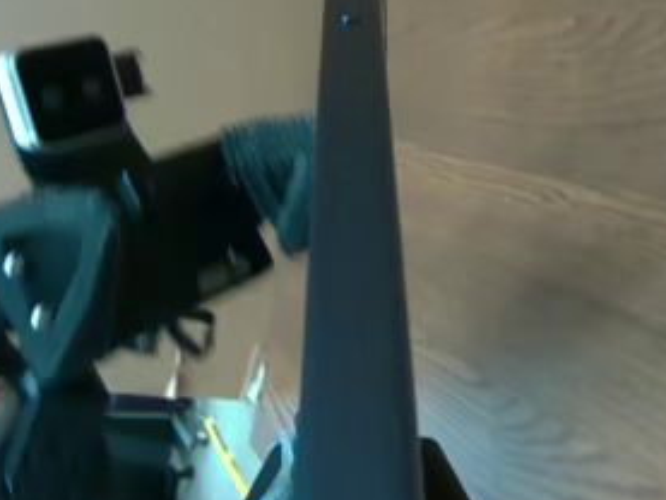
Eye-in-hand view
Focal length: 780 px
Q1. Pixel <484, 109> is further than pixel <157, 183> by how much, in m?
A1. 0.320 m

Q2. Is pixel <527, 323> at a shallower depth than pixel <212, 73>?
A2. yes

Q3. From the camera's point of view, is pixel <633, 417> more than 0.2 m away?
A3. yes

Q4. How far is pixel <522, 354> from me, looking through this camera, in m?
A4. 0.574 m

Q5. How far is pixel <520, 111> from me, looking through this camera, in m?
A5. 0.611 m

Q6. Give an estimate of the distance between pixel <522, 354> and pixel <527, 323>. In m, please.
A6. 0.023 m

